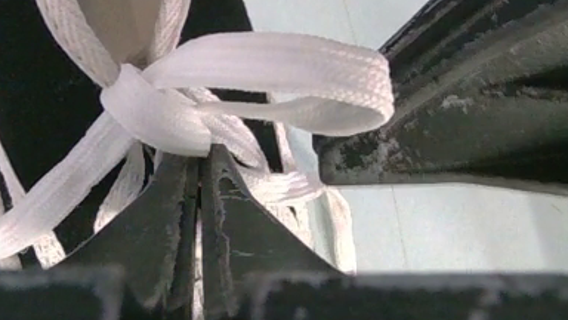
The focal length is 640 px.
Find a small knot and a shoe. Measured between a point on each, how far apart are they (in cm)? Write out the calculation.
Small knot: at (156, 114), depth ≈ 11.5 cm
Shoe: at (102, 64), depth ≈ 13.1 cm
Offset across the image ≈ 1.6 cm
Depth offset = 13.1 − 11.5 = 1.6 cm
Straight-line distance = √(offset across the image² + depth offset²) = √(1.6² + 1.6²) = 2.3 cm
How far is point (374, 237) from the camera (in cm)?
28.6
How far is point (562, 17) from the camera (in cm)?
9.8
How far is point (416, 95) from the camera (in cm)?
11.1
